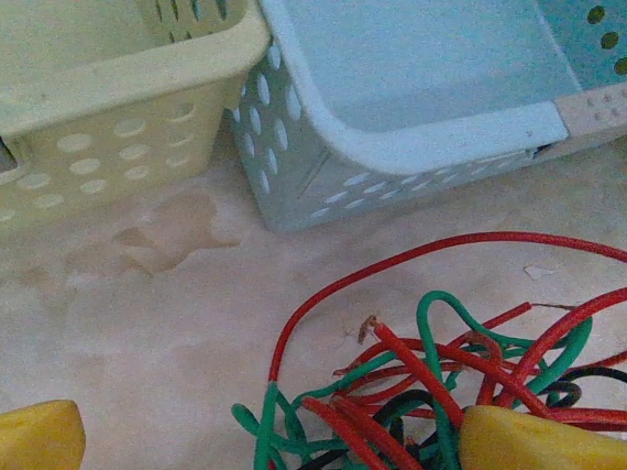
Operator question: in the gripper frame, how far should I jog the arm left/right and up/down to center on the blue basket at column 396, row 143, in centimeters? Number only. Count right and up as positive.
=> +2.7, +5.5
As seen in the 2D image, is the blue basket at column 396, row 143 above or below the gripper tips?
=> above
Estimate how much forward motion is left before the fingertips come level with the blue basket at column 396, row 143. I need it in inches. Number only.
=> 1.0
